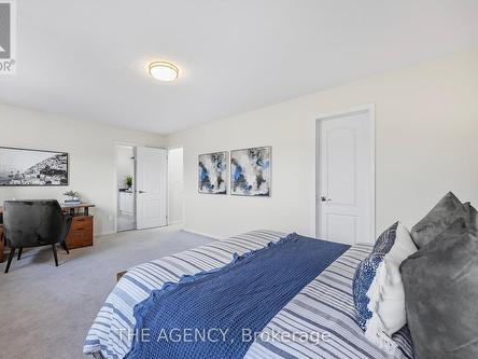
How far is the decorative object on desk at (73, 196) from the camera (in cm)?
419.1
